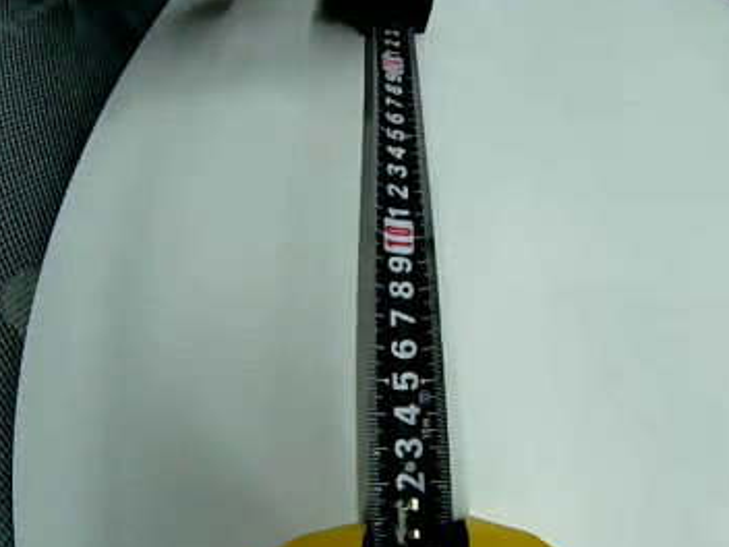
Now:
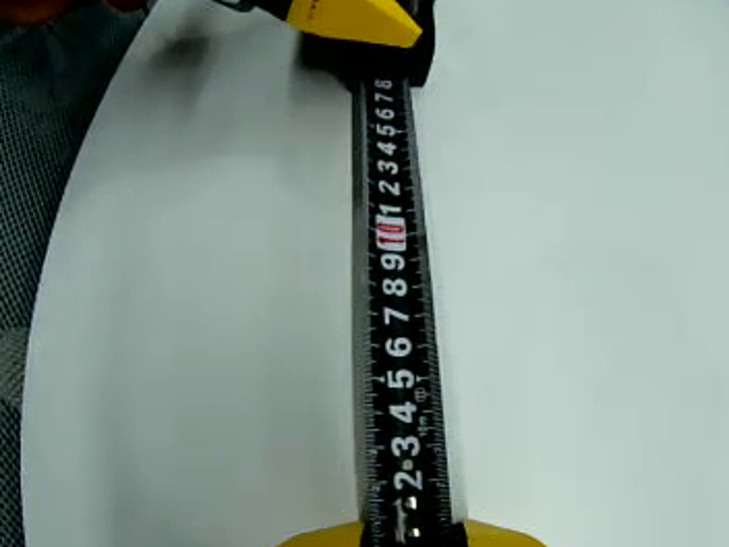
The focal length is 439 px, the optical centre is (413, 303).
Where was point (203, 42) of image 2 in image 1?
[229, 3]
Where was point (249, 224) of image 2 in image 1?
[264, 136]
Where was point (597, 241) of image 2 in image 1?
[568, 161]
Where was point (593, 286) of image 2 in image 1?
[563, 195]
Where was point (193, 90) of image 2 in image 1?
[221, 39]
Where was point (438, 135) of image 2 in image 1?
[432, 76]
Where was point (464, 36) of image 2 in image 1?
[461, 5]
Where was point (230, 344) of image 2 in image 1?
[237, 227]
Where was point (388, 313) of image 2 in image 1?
moved
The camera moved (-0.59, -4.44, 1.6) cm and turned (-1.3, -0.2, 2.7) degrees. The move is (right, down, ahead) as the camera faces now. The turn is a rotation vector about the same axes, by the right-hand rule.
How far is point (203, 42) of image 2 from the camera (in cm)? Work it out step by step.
In image 1: (229, 3)
Lens distortion: too large to triangulate
Depth ≈ 20.5 cm
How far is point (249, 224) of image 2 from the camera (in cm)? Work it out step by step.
In image 1: (264, 136)
Lens distortion: too large to triangulate
Depth ≈ 16.0 cm
